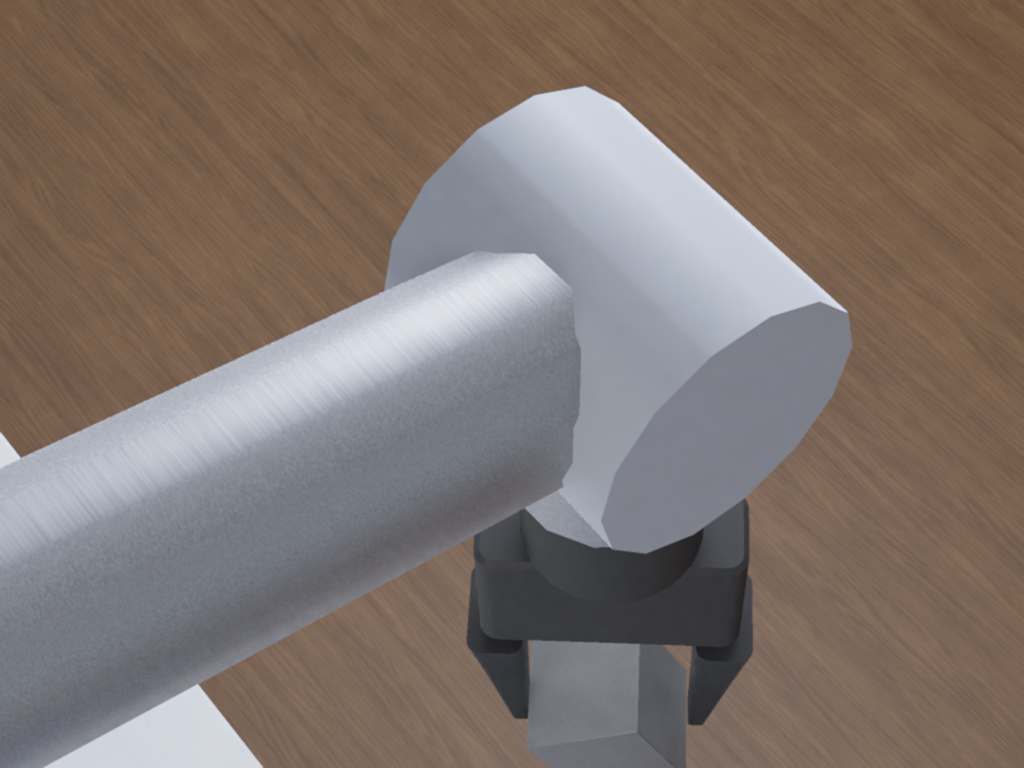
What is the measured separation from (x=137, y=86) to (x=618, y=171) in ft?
6.236

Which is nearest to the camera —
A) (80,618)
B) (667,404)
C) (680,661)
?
(80,618)

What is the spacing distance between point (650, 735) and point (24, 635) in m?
0.356

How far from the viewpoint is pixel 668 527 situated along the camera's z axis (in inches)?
23.09

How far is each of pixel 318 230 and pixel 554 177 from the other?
1.723 metres

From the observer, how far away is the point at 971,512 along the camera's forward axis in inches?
81.10

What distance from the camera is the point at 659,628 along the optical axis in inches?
28.10

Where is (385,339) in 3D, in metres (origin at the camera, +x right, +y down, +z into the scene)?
(-0.031, -0.011, 0.530)

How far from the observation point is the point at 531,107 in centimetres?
57.8

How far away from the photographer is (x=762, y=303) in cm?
54.0

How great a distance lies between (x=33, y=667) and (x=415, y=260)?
16.5 centimetres

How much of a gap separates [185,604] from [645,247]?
0.497 feet

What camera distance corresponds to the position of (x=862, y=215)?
227.3 centimetres

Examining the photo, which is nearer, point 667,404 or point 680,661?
point 667,404

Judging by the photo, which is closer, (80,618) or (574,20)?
(80,618)

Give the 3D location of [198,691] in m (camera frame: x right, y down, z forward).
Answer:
(-0.158, 0.155, 1.078)

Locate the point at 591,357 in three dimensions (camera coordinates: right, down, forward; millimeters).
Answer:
(20, -7, 543)

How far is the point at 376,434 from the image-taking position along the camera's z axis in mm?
516

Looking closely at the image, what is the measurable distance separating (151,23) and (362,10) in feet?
0.794

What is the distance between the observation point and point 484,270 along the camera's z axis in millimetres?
553

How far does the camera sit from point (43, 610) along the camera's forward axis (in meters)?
0.472

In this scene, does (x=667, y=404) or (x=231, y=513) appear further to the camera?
(x=667, y=404)

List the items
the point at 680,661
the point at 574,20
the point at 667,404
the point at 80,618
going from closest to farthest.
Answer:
the point at 80,618
the point at 667,404
the point at 680,661
the point at 574,20
